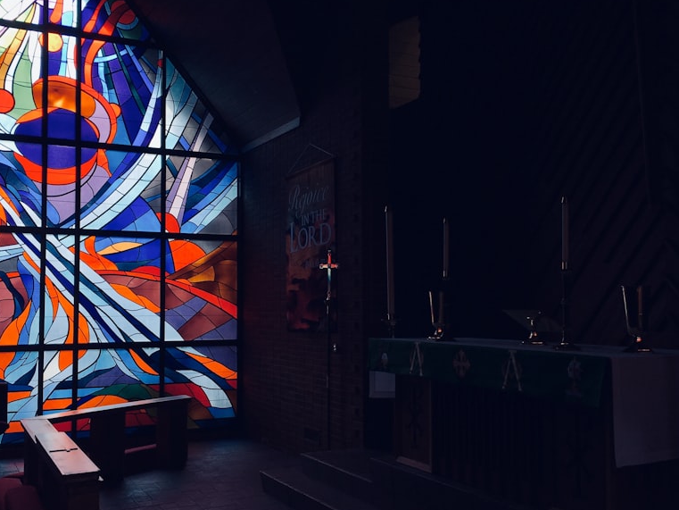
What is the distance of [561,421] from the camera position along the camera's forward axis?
372 centimetres

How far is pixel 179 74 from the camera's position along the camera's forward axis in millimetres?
8811

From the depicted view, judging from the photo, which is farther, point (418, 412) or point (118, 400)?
point (118, 400)

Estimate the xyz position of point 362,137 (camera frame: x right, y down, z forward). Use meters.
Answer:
(0.20, -1.04, 6.51)

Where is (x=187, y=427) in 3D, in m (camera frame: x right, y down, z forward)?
(-1.73, 1.97, 8.28)

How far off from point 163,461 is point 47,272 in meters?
2.48

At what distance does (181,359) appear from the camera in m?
8.48

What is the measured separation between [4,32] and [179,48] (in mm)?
1914

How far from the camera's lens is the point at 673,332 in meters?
4.51

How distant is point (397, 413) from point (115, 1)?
6247mm

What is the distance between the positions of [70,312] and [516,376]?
5694 mm

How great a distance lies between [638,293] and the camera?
3550 millimetres

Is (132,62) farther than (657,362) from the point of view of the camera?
Yes

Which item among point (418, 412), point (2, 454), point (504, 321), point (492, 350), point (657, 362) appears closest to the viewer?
point (657, 362)

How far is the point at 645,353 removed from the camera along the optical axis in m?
3.47

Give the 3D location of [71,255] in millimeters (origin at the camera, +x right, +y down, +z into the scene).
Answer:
(-2962, 10, 7992)

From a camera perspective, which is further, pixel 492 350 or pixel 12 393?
pixel 12 393

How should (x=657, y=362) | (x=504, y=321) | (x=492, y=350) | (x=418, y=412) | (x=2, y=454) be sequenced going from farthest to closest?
(x=2, y=454) > (x=504, y=321) > (x=418, y=412) > (x=492, y=350) > (x=657, y=362)

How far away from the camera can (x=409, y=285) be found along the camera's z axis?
21.3ft

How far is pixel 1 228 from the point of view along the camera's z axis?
302 inches

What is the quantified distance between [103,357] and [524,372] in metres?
5.68

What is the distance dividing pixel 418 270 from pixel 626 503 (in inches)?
132

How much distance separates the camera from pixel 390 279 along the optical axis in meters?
4.98
